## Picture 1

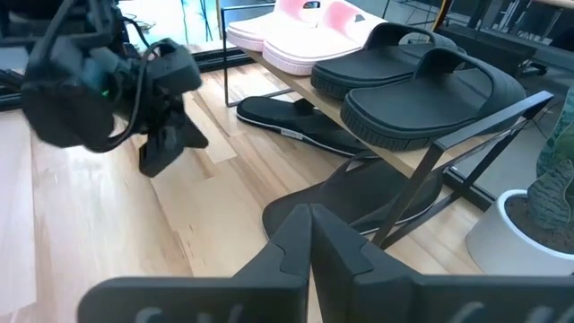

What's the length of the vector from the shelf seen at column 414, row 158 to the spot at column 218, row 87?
48.8 centimetres

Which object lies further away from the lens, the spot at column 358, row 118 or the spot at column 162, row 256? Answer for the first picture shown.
The spot at column 162, row 256

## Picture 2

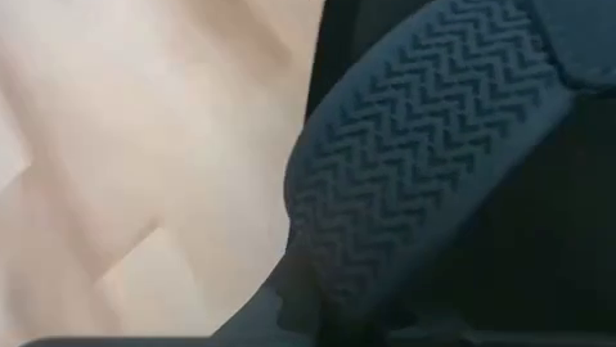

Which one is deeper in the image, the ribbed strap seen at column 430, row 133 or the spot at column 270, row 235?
The spot at column 270, row 235

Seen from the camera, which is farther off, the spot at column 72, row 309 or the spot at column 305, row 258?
The spot at column 72, row 309

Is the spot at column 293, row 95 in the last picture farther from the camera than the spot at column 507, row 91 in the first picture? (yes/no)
No

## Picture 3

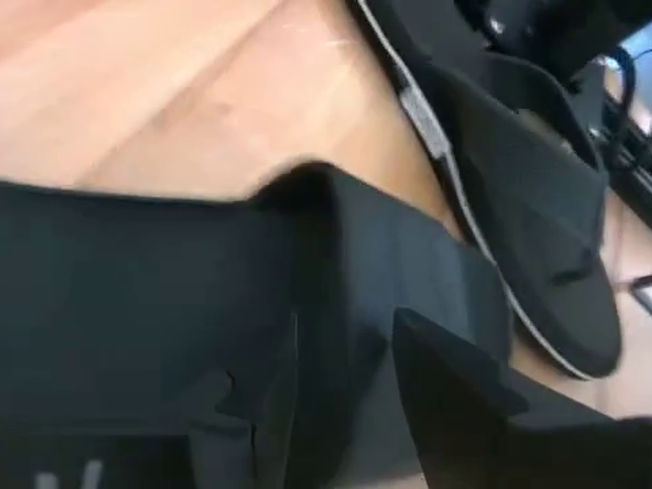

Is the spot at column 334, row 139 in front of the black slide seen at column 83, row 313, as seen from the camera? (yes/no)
No

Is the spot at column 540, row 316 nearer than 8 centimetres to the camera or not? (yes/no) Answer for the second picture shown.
No

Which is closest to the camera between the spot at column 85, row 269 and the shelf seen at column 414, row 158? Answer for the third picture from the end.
The shelf seen at column 414, row 158

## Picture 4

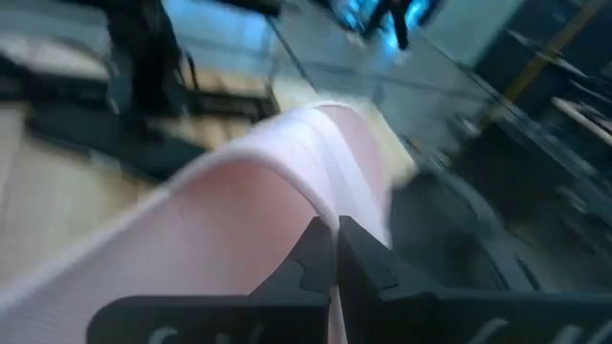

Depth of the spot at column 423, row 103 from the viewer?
334.3 centimetres

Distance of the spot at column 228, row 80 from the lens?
67.0 centimetres

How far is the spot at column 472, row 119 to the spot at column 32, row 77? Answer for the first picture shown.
36.7 centimetres

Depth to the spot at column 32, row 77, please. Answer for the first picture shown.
21.0 centimetres

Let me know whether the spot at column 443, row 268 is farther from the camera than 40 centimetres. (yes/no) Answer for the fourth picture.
No

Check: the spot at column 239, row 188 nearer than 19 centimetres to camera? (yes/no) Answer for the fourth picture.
Yes

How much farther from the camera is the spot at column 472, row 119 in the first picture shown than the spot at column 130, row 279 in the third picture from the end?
8.9 centimetres

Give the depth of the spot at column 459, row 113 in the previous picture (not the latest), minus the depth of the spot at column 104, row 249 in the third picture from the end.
3.7 centimetres

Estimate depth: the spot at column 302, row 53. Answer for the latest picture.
310.8 centimetres

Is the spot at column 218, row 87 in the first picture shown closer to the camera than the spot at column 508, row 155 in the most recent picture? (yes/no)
Yes

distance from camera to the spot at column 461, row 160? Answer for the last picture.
227.6 centimetres

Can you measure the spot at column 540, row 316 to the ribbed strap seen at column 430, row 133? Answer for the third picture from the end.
10.0 centimetres

